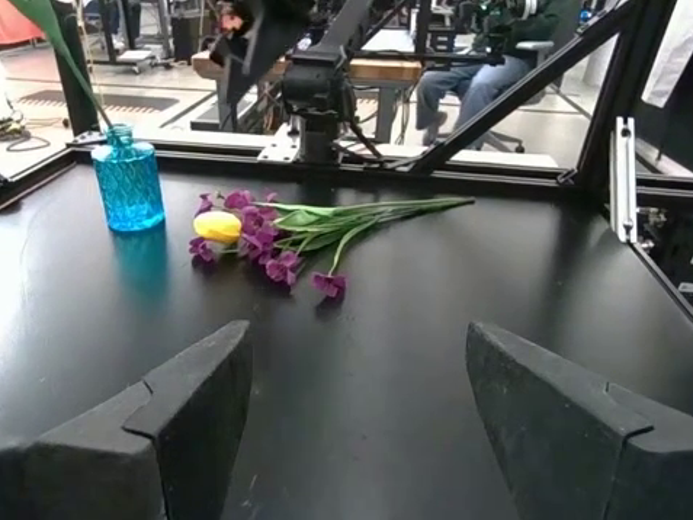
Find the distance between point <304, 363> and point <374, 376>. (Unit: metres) 0.05 m
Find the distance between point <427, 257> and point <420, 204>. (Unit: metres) 0.11 m
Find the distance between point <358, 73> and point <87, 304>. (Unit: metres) 1.31 m
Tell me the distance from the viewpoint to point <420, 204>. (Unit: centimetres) 58 cm
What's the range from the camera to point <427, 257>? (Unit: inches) 19 in
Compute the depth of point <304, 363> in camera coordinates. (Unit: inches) 14 in
